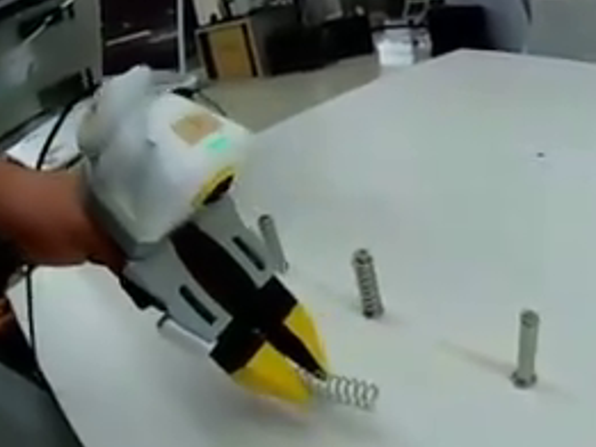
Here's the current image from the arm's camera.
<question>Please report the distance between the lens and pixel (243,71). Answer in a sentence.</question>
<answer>Pixel (243,71) sits about 536.2 centimetres away.</answer>
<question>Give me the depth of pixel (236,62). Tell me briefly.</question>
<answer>535.8 centimetres or so.</answer>
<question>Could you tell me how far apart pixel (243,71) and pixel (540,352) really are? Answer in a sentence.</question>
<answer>My estimate is 545.3 centimetres.</answer>
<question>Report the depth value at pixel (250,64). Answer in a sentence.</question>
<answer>It's 526.6 centimetres away.</answer>
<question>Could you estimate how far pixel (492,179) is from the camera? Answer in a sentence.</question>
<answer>It's 52.5 centimetres away.</answer>
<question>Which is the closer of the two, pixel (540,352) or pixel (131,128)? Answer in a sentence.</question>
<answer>That would be pixel (131,128).</answer>
